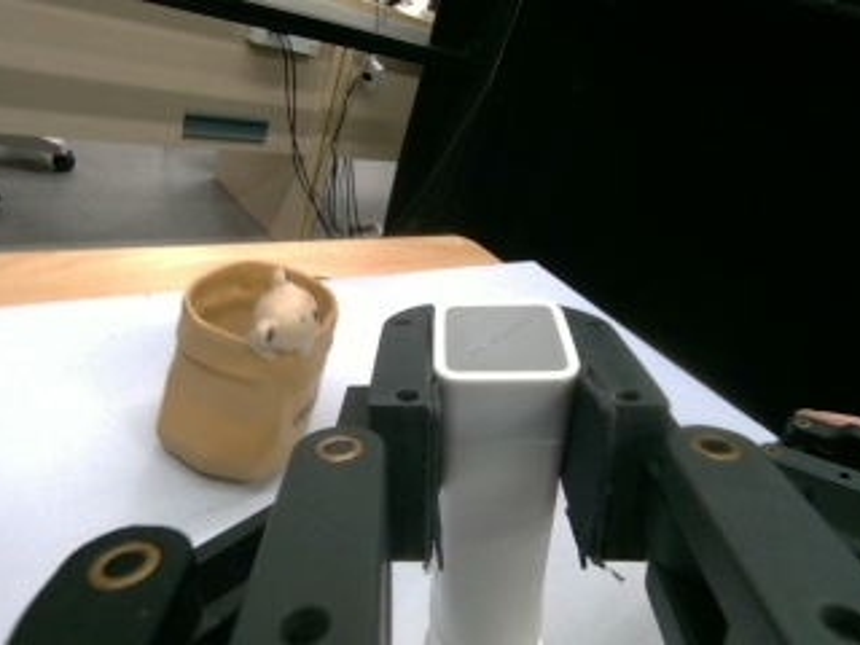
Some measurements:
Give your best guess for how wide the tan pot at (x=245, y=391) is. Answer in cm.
about 6.3 cm
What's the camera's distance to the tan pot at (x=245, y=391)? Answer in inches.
about 9.7 in
